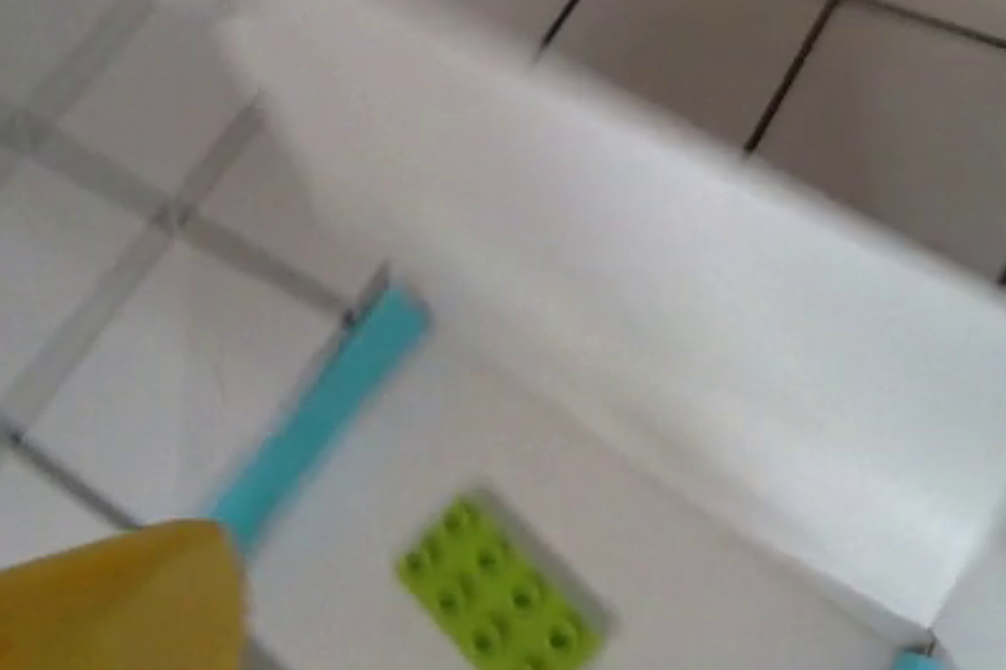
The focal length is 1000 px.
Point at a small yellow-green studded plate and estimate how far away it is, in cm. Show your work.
Pixel: (501, 608)
Edge pixels: (457, 645), (540, 568)
Apparent size = √((540 - 457)² + (645 - 568)²) = 113 px
Real size ≈ 3.3 cm
Depth = focal length · real size / apparent size = 1000 · 3.3 / 113 = 29.2 cm
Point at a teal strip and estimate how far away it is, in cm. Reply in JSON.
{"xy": [395, 327], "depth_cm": 34.8}
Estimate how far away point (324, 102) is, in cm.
24.8
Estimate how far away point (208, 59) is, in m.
0.444
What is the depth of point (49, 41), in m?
0.469
